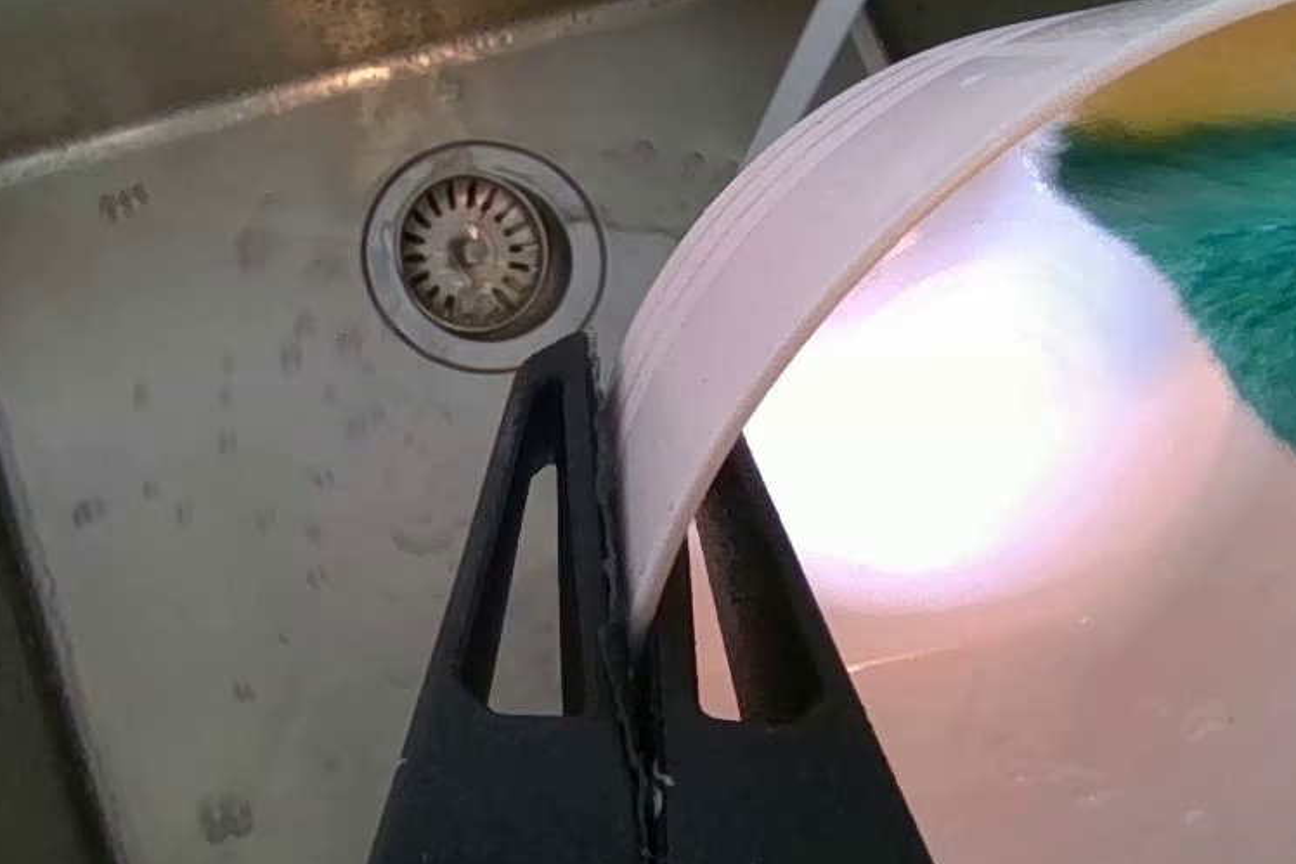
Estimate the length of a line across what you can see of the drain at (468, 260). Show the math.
Physical span ≈ 11.4 cm
Edges: (382, 311), (580, 194)
Span in the image = √((580 − 382)² + (311 − 194)²) = 230 px
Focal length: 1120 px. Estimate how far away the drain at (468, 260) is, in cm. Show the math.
Depth = focal length × physical span / span in the image = 1120 × 11.4 / 230 = 55.5 cm
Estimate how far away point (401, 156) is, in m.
0.546
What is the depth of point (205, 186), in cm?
53.2
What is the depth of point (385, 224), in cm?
53.8
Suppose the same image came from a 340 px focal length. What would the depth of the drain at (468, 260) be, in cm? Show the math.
Depth = focal length × physical span / span in the image = 340 × 11.4 / 230 = 16.9 cm
